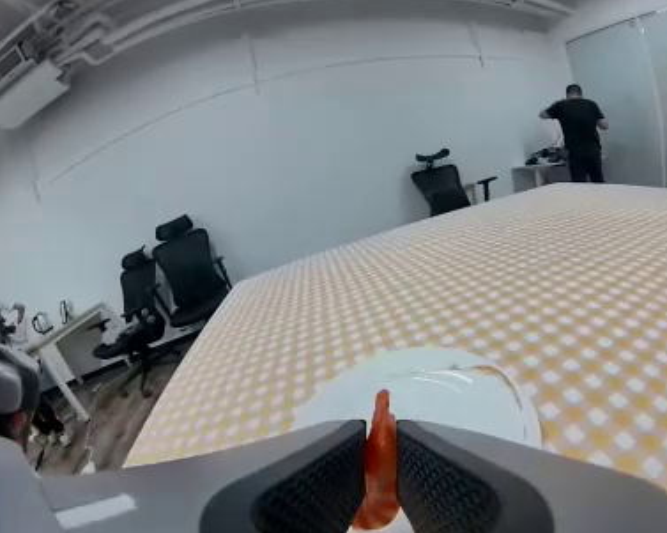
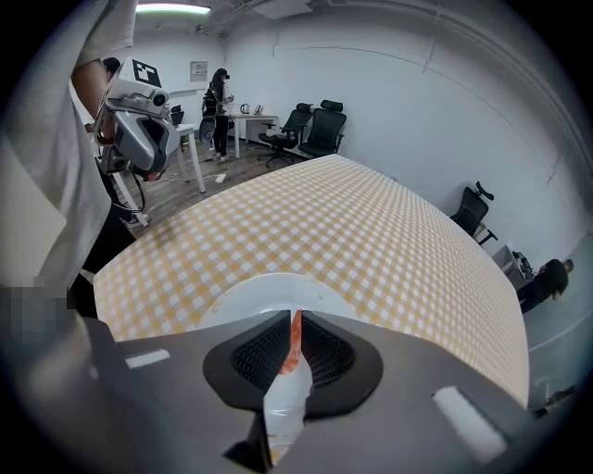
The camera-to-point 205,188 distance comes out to 5 feet.
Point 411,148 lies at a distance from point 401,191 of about 6 feet.
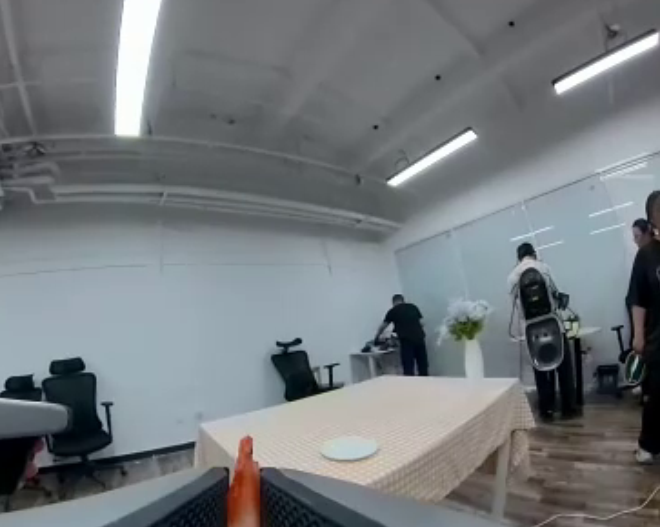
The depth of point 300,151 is 13 feet.
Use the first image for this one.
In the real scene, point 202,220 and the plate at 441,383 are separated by 9 feet, point to point.
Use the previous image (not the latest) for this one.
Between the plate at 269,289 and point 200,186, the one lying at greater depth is point 200,186.
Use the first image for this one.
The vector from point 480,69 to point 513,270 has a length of 11 feet.
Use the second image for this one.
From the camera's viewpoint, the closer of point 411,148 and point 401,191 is point 401,191.
